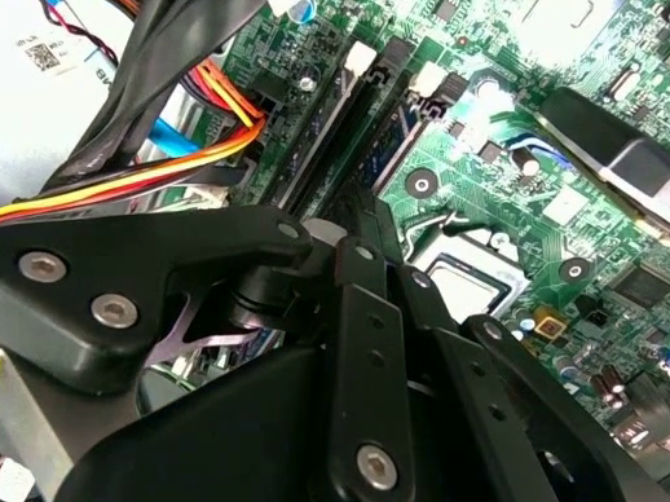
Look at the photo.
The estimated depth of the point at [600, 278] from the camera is 21.0 cm.
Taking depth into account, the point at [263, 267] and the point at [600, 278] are 16.0 cm apart.
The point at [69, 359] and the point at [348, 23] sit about 13.1 cm from each other.
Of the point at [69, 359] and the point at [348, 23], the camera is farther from the point at [348, 23].
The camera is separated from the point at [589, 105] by 12.7 cm.
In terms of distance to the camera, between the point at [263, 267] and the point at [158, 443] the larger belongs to the point at [263, 267].
